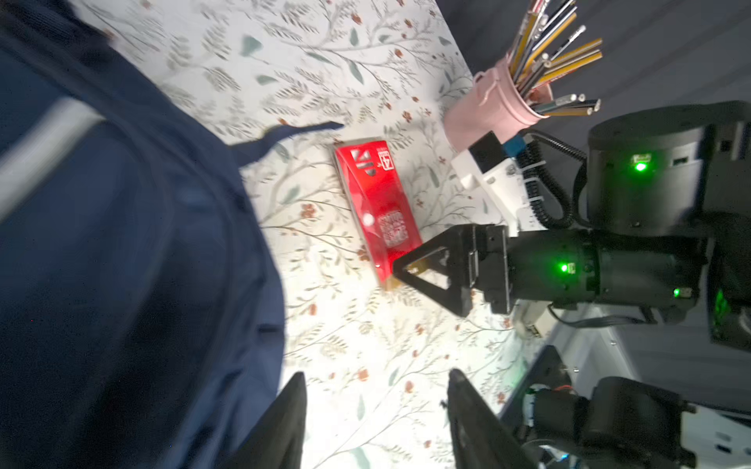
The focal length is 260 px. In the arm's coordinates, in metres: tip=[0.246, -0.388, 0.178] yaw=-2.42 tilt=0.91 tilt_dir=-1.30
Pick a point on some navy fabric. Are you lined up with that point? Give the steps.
Navy fabric: at (142, 301)
Going straight down, the gripper lands at: (288, 355)
Error right in the picture ≈ -0.080 m
Error up in the picture ≈ 0.028 m
Picture right, in the arm's axes = (cos(yaw), sin(yaw)) = (cos(-2.42), sin(-2.42)) = (-0.751, -0.661)
Picture up, in the arm's axes = (-sin(yaw), cos(yaw)) = (0.661, -0.751)
Move = error right * picture right + error up * picture up = -0.080 * (-0.751, -0.661) + 0.028 * (0.661, -0.751) = (0.079, 0.032) m
New position = tip + move = (0.246, -0.388) + (0.079, 0.032) = (0.325, -0.356) m
Distance to move = sqrt(0.079^2 + 0.032^2) = 0.085 m
Lined up (within 0.02 m)? 0.085 >= 0.02, so no
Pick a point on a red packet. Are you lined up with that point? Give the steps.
Red packet: at (369, 174)
Going straight down, the gripper lands at: (288, 355)
Error right in the picture ≈ 0.079 m
Error up in the picture ≈ 0.177 m
Picture right, in the arm's axes = (cos(yaw), sin(yaw)) = (cos(-2.42), sin(-2.42)) = (-0.751, -0.661)
Picture up, in the arm's axes = (-sin(yaw), cos(yaw)) = (0.661, -0.751)
Move = error right * picture right + error up * picture up = 0.079 * (-0.751, -0.661) + 0.177 * (0.661, -0.751) = (0.058, -0.185) m
New position = tip + move = (0.246, -0.388) + (0.058, -0.185) = (0.304, -0.573) m
Distance to move = sqrt(0.058^2 + (-0.185)^2) = 0.194 m
Lined up (within 0.02 m)? 0.194 >= 0.02, so no
